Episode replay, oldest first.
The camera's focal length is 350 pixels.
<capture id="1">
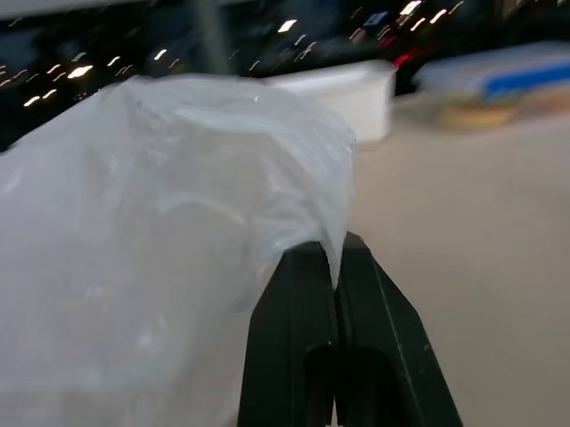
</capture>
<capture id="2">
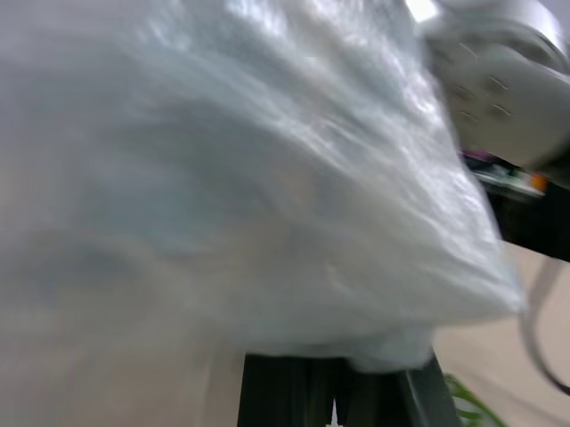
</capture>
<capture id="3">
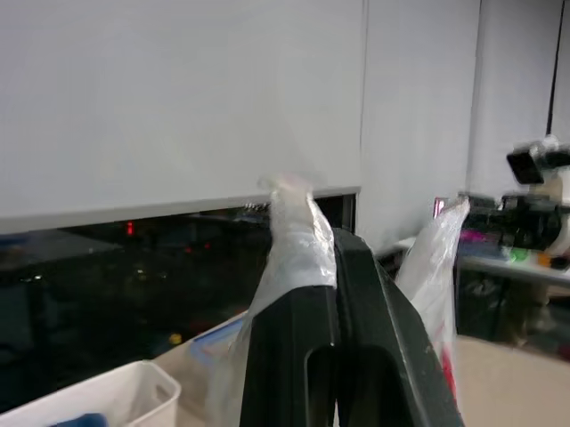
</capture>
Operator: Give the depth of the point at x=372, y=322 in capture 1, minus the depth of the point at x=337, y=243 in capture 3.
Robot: -22 mm.
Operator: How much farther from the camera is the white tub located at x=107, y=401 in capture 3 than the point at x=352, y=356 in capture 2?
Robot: 349 mm.
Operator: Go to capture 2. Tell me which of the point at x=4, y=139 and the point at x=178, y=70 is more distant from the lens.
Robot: The point at x=4, y=139.
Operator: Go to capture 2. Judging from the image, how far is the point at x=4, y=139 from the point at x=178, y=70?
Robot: 57 mm.
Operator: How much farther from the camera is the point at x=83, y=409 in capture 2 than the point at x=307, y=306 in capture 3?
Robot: 71 mm.
